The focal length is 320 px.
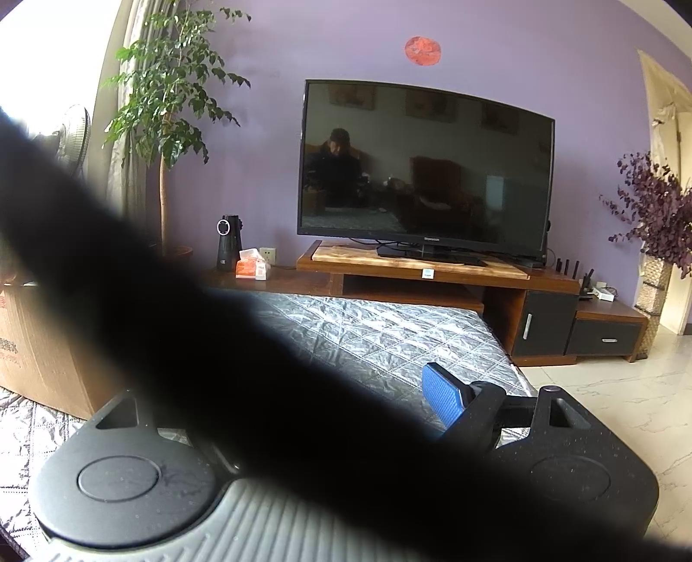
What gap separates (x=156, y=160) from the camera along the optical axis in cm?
134.6

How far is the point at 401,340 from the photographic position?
1.696 ft

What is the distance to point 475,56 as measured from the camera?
3.803ft

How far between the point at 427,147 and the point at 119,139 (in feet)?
4.317

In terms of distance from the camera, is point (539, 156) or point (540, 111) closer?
point (539, 156)

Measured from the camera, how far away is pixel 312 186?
1156 millimetres

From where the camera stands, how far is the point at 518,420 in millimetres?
83

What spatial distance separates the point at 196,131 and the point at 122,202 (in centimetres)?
44.9

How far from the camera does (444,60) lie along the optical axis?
118.8cm

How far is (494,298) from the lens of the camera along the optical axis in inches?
50.89

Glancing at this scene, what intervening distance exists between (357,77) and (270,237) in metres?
0.882

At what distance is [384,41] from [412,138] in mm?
640

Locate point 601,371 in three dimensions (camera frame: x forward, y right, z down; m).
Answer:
(1.084, 1.180, 0.351)

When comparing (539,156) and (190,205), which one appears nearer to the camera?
(539,156)

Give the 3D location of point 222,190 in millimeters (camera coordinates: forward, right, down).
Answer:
(1436, -583, -503)

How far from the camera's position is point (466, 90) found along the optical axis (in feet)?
4.021

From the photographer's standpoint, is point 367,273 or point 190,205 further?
point 190,205

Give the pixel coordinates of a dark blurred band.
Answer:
[216, 346]
